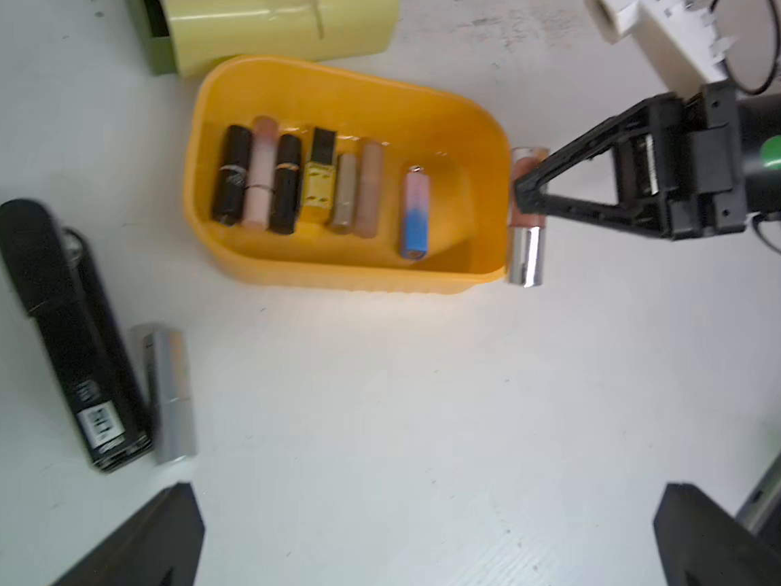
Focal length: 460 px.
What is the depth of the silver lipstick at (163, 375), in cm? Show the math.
True span: about 8.1 cm
Edges: (151, 323), (183, 460)
Apparent span = sqrt((183 - 151)^2 + (460 - 323)^2) = 141 px
Distance = focal length * true span / apparent span = 460 * 8.1 / 141 = 26.4 cm
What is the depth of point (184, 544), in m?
0.088
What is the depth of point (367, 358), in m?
0.349
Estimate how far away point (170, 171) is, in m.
0.349
